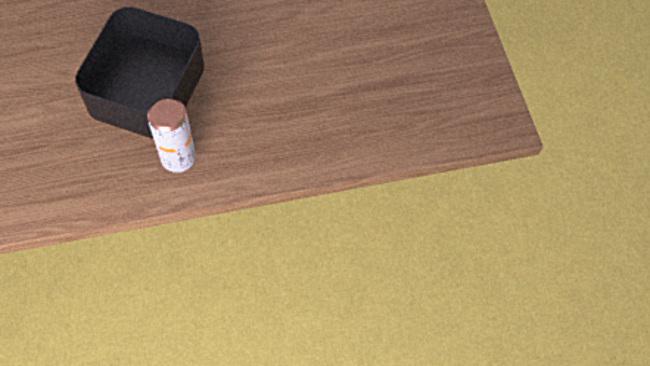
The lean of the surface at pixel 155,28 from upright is 0°.
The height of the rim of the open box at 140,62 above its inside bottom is 7.6 cm.
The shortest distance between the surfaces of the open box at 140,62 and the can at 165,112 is 1.6 cm.
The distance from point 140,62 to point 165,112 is 22.8 cm.
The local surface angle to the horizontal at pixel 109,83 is 1°.
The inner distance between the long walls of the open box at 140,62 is 14.6 cm.
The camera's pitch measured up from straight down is 25°.
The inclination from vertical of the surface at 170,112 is 90°.
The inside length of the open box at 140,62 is 16.7 cm.
